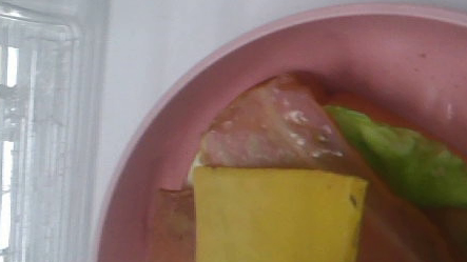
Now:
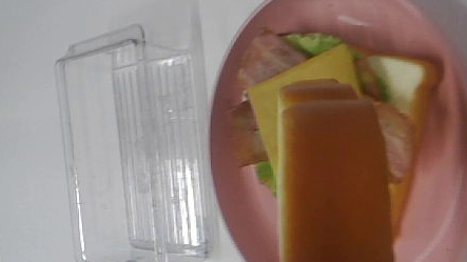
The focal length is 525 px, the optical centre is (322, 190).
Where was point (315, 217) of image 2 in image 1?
moved
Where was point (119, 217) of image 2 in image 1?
out of view
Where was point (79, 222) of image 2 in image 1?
out of view
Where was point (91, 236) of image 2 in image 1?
out of view
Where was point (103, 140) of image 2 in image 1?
out of view
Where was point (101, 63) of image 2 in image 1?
out of view
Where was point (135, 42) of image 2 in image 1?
out of view
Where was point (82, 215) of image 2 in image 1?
out of view
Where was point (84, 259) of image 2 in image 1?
out of view
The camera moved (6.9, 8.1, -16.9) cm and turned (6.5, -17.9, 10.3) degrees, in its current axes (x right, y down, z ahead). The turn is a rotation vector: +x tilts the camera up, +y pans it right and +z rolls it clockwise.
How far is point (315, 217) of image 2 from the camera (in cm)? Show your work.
Same point in image 1: it moved, so can't triangulate
Depth by eye ~ 8.6 cm
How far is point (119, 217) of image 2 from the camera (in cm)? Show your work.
Same point in image 1: out of view, so can't triangulate
Depth by eye ~ 51.8 cm
